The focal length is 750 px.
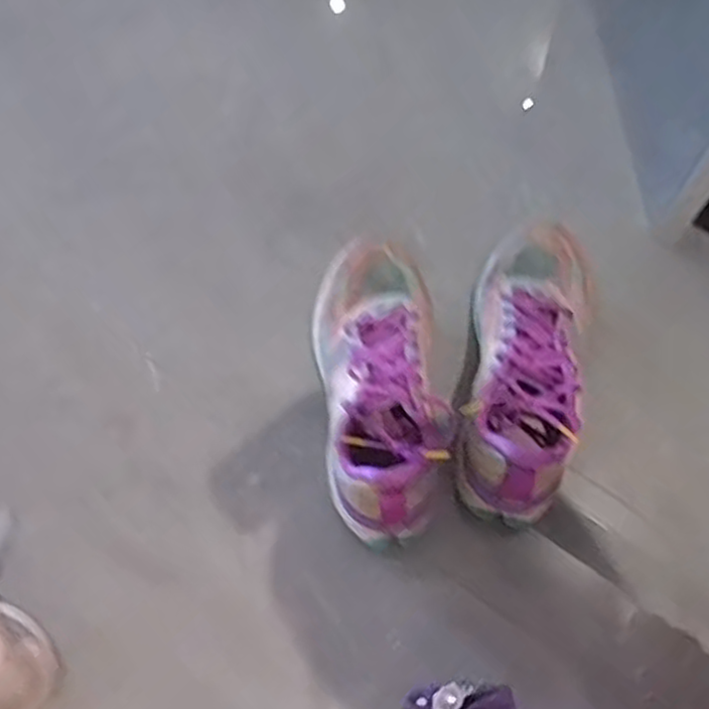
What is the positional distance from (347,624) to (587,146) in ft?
1.754

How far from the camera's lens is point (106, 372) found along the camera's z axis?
2.290 ft

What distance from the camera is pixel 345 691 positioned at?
60.4 centimetres

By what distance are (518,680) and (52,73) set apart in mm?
767

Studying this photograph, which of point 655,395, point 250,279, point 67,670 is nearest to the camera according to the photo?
point 67,670

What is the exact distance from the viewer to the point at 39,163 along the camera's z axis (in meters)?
0.776

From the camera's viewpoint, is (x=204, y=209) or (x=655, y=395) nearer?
(x=655, y=395)

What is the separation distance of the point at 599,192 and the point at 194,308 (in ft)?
1.416

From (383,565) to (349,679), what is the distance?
0.093m

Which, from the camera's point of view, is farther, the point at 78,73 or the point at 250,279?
the point at 78,73

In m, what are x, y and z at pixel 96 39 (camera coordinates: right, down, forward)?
(-0.290, -0.354, 0.837)

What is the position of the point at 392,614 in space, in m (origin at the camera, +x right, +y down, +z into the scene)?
(0.031, 0.216, 0.618)

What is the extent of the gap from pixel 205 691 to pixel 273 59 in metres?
0.643

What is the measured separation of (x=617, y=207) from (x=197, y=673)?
0.595m

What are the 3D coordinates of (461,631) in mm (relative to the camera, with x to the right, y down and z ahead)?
(88, 229, 614)

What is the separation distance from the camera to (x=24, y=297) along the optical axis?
0.732 meters

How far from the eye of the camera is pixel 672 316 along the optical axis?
0.703m

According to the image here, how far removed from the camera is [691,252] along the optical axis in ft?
2.432

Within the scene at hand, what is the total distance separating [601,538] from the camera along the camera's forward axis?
0.630 m

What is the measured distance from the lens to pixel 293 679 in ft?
1.985

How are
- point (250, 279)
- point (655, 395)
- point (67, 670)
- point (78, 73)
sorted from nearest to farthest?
point (67, 670) → point (655, 395) → point (250, 279) → point (78, 73)

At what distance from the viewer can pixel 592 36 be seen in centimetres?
83.5

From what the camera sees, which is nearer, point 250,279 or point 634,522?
point 634,522
